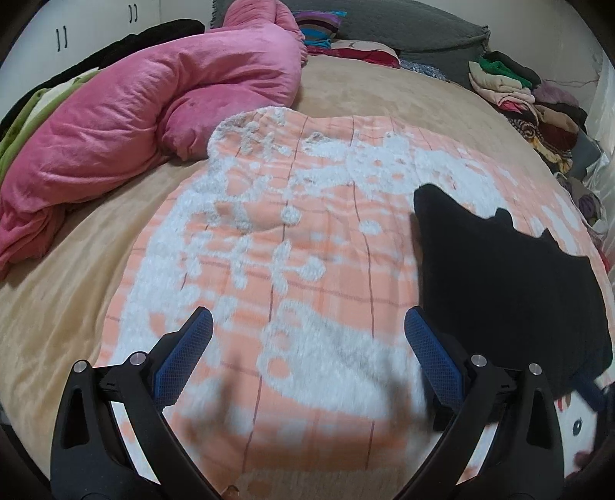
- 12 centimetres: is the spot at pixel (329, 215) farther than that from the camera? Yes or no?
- Yes
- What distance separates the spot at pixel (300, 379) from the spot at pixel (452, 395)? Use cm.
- Just about 10.8 centimetres.
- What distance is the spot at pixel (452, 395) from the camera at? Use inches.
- Around 2.2 inches.
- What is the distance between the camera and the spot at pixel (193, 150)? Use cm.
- It's about 29.5 centimetres away.
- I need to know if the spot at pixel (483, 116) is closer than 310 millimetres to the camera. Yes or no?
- No
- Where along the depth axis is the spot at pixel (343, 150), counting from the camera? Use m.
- It's roughly 0.325 metres from the lens.
